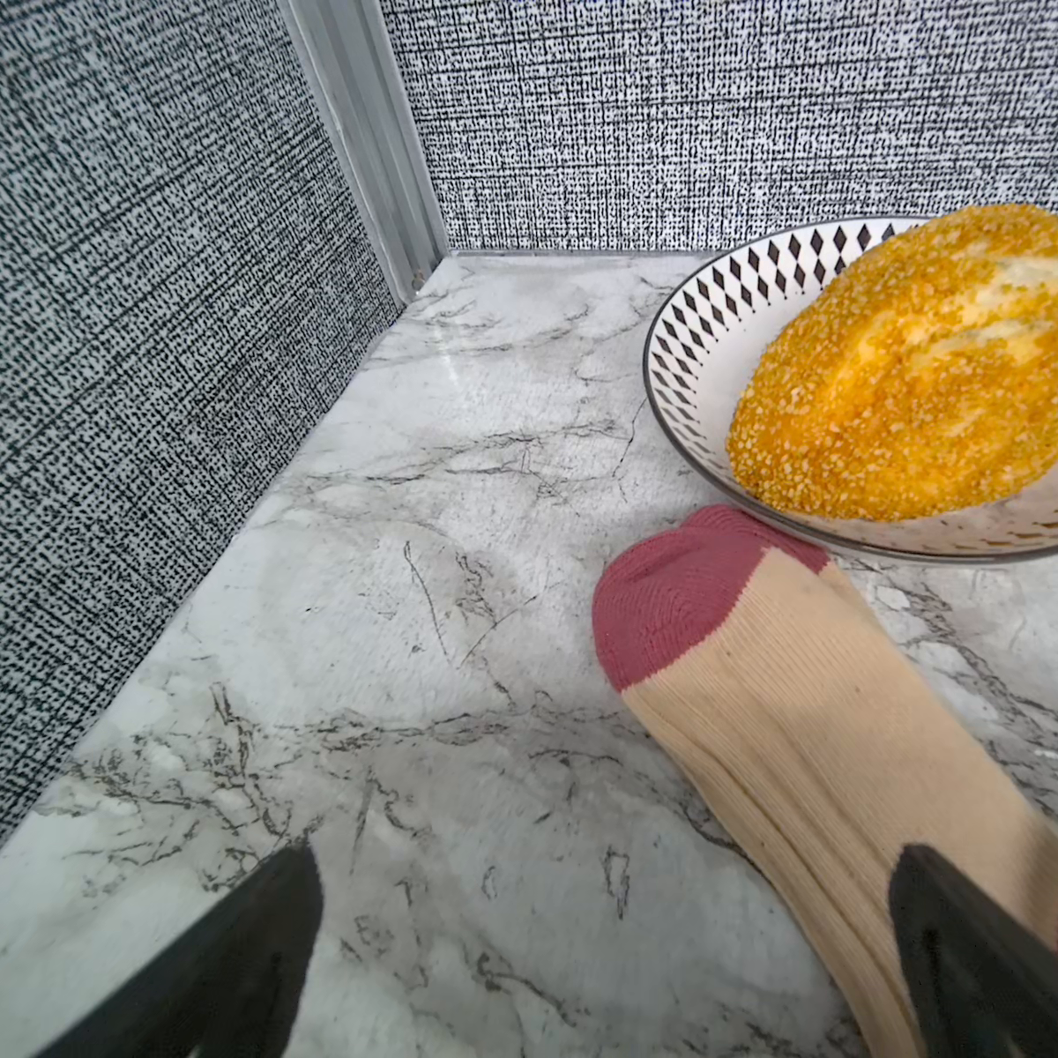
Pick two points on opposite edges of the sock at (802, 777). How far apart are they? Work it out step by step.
Actual span: about 6.5 cm
Edges: (733, 834), (922, 680)
Apparent span = sqrt((922 - 733)^2 + (834 - 680)^2) = 244 px
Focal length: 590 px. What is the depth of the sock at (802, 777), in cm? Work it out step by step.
Depth = focal length * actual span / apparent span = 590 * 6.5 / 244 = 15.7 cm
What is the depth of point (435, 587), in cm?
23.5
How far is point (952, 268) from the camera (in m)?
0.20
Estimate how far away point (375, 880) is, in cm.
17.4
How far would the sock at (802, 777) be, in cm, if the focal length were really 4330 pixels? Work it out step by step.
Depth = focal length * actual span / apparent span = 4330 * 6.5 / 244 = 115.3 cm
